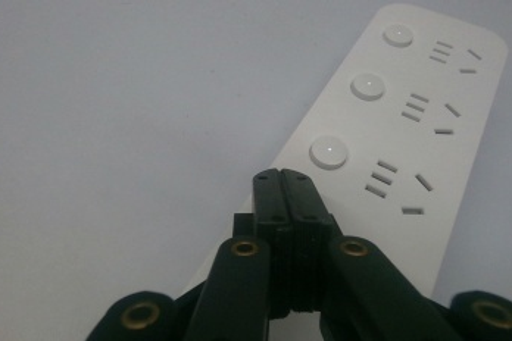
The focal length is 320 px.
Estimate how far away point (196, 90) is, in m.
0.189
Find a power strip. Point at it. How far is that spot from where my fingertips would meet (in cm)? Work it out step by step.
Where the fingertips would meet: pixel (269, 194), depth ≈ 11.2 cm
Power strip: pixel (383, 141), depth ≈ 13.0 cm
Ahead = object depth − fingertip depth = 13.0 − 11.2 = 1.8 cm
Right of the fingertips ≈ 4.8 cm
Down from the fingertips ≈ -2.1 cm
Straight-line distance = √(ahead² + right² + down²) = √(1.8² + 4.8² + (-2.1)²) = 5.5 cm
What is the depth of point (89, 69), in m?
0.199
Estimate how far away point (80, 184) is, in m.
0.156
